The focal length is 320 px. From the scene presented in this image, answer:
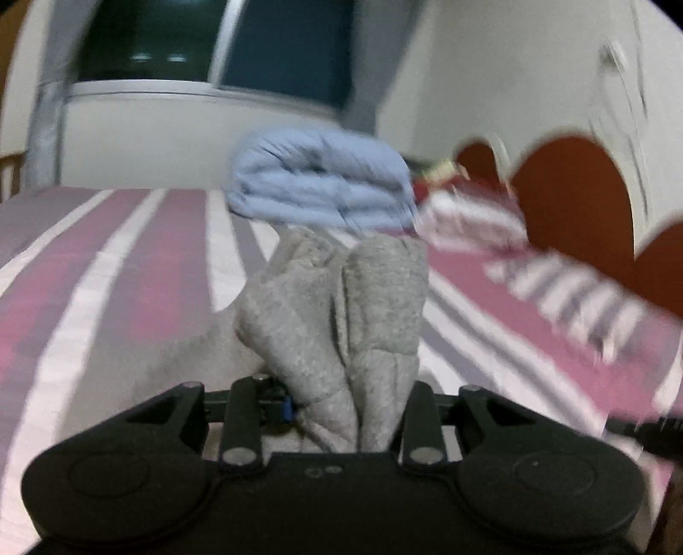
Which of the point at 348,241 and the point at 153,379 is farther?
the point at 348,241

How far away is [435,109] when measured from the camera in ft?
5.232

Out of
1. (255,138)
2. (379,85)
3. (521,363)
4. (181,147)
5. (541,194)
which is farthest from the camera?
(379,85)

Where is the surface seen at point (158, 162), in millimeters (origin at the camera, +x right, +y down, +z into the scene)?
(-878, -640, 1295)

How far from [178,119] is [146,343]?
4.746 feet

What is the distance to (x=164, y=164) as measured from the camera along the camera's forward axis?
1.313 metres

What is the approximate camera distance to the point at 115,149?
1156 mm

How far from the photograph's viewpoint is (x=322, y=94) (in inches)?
61.09

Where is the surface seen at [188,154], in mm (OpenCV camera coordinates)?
(-734, -688, 1350)

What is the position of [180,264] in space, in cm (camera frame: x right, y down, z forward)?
(-24.7, -4.4, 45.9)

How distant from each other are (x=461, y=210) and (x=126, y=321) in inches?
36.46

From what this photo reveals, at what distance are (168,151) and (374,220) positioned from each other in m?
1.130

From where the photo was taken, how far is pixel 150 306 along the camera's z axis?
1.121 feet

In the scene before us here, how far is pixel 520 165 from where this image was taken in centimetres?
110.1

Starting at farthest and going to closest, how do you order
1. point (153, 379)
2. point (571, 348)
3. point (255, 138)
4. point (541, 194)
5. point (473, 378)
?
1. point (541, 194)
2. point (255, 138)
3. point (571, 348)
4. point (473, 378)
5. point (153, 379)

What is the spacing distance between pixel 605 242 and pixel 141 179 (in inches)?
78.99

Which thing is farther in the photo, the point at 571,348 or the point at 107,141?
the point at 107,141

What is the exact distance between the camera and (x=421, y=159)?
5.730 feet

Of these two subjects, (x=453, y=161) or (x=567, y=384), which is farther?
(x=453, y=161)

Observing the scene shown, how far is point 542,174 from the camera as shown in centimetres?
101.0

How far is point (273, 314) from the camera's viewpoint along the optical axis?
11.6 cm

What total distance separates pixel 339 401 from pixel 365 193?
0.818m

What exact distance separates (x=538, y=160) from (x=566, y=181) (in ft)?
0.530
